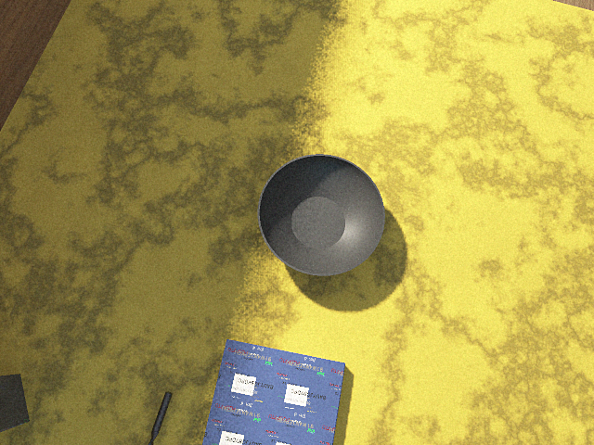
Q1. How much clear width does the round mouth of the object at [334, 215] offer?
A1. 14.4 cm

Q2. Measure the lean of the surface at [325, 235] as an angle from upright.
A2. 90 deg

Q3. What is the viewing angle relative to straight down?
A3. 16 deg

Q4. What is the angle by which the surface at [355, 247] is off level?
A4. 41 deg

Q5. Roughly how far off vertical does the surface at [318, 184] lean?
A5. 54 deg

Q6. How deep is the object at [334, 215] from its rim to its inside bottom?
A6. 4.1 cm

